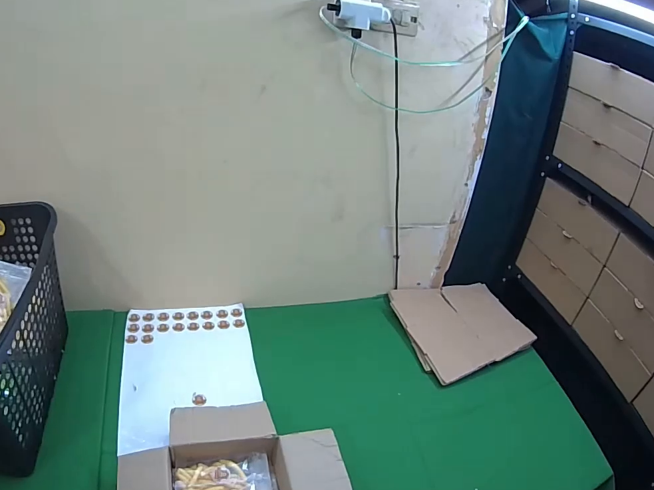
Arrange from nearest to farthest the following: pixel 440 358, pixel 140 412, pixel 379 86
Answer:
pixel 140 412
pixel 379 86
pixel 440 358

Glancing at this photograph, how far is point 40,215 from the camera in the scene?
744 mm

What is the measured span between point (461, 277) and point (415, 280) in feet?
0.597

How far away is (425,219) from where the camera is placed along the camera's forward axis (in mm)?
1144

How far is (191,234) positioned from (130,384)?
15.14 inches

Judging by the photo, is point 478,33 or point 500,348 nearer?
point 478,33

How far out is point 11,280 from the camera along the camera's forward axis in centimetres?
64.3

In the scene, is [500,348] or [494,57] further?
[500,348]

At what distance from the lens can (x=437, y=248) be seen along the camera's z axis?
1.233 metres

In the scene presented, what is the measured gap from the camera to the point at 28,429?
534 millimetres

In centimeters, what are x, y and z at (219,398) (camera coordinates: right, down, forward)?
(-21.9, 33.6, 82.2)

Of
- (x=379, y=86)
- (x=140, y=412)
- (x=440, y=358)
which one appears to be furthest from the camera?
(x=440, y=358)

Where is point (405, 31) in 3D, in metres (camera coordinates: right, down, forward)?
(0.200, -0.461, 0.811)

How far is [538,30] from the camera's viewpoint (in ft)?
2.869

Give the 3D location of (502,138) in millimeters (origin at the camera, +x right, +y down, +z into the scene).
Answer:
(518, -287, 1066)

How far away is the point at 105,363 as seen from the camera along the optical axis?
2.709 feet

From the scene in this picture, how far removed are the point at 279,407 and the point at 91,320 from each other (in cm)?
54.3

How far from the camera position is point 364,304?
48.25 inches

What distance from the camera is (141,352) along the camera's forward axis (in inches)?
35.21

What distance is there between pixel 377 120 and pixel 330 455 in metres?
0.706

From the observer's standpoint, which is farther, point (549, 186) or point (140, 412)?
point (549, 186)

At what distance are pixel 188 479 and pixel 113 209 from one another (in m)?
0.585

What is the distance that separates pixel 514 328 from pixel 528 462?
1.470 feet
